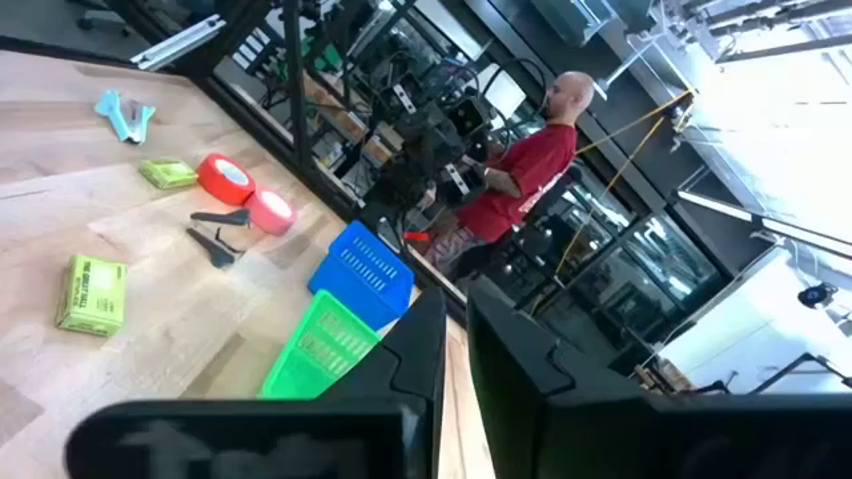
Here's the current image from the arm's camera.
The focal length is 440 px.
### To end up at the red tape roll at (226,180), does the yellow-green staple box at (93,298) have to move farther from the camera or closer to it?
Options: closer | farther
farther

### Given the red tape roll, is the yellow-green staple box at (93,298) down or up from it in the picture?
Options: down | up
down

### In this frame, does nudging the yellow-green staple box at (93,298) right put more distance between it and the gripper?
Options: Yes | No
No

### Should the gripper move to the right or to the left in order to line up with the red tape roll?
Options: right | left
left

